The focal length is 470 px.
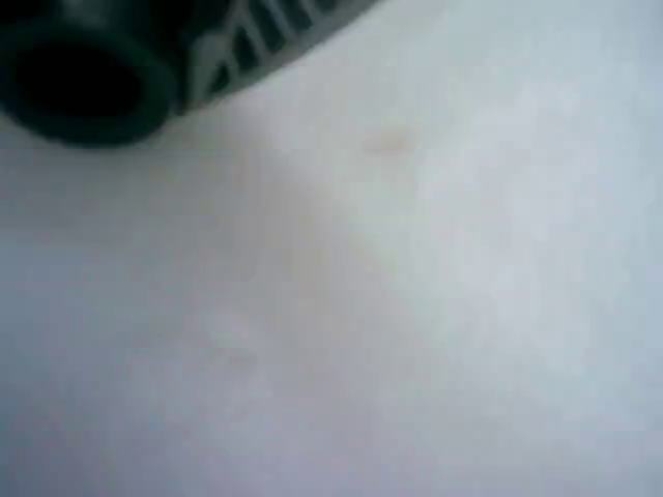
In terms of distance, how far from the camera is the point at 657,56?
0.113 metres

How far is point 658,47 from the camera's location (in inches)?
4.39

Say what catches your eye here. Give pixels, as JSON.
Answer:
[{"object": "black sleeve", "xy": [83, 88]}]

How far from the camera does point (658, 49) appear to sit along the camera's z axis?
112 mm
